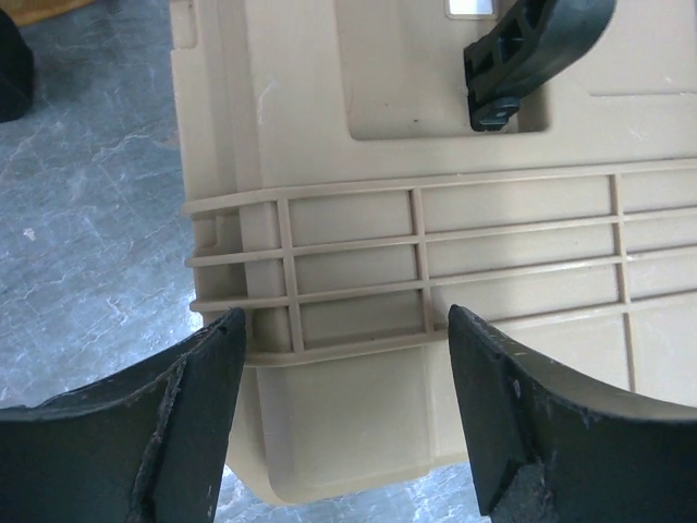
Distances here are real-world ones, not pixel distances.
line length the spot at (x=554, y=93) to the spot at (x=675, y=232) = 3 in
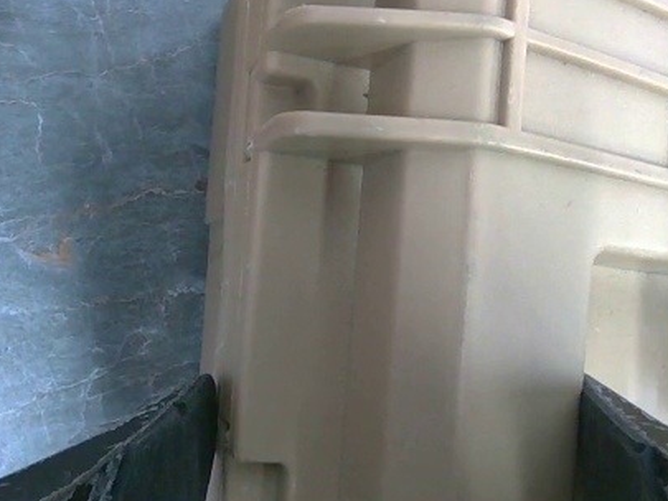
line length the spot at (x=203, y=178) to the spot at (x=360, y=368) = 8 in
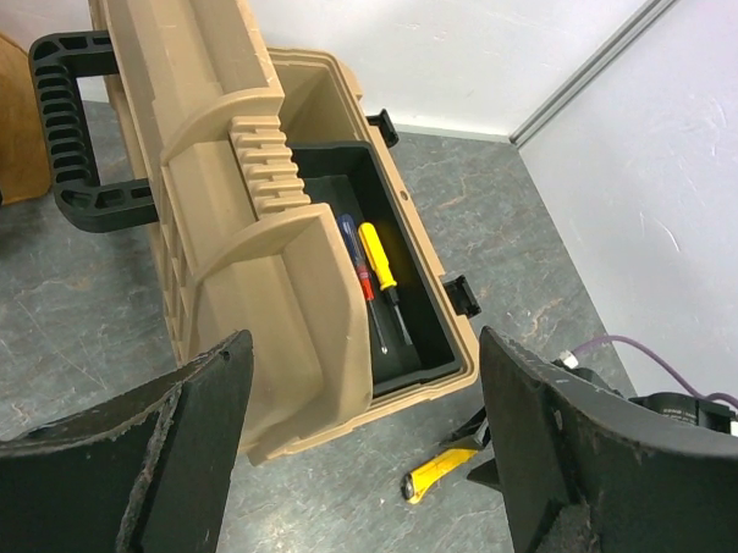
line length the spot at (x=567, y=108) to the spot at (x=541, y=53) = 7 in
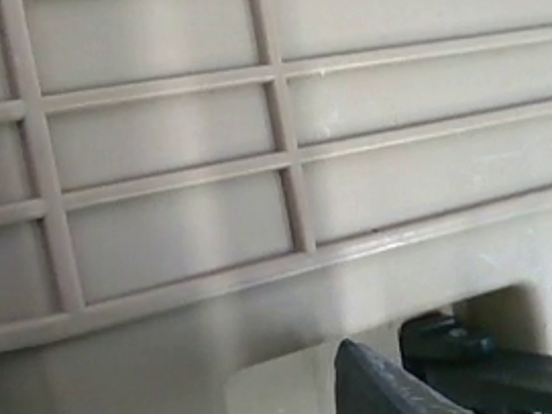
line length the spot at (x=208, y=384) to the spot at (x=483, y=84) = 4 in
